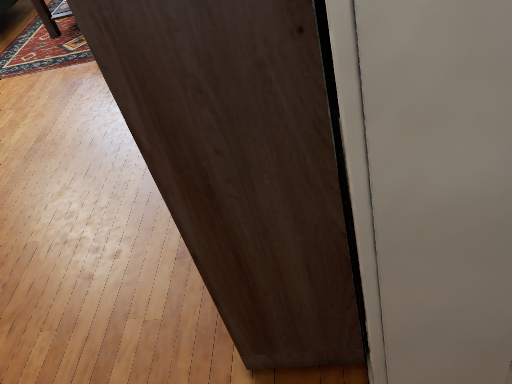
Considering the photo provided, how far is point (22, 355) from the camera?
1417 millimetres

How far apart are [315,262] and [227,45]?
464mm

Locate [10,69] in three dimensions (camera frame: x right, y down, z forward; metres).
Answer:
(-1.647, -0.822, 3.188)

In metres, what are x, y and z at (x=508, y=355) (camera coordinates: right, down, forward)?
(0.348, 0.226, 0.655)

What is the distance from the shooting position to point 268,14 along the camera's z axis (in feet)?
1.941

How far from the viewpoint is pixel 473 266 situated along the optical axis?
0.532m

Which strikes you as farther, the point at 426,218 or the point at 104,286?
the point at 104,286

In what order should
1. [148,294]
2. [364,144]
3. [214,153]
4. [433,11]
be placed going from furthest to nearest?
[148,294] → [214,153] → [364,144] → [433,11]

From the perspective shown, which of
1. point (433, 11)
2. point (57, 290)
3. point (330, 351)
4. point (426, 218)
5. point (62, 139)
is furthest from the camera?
point (62, 139)

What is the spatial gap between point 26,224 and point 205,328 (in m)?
0.978

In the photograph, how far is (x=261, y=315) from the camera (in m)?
1.047

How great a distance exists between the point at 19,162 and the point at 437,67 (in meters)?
2.274

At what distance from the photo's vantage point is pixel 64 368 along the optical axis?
1350mm

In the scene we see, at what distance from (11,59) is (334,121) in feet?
8.869

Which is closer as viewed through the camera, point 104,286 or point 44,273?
point 104,286

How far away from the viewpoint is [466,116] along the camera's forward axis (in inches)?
15.78

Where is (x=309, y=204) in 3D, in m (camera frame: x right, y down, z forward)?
(0.091, 0.021, 0.810)

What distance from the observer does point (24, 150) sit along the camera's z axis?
2.335 meters

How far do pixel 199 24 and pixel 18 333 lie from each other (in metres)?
1.284

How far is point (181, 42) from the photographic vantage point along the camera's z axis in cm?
62.3

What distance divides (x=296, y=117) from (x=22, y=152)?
2029 millimetres

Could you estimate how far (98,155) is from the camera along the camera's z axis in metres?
2.147

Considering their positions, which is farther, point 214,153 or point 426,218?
point 214,153
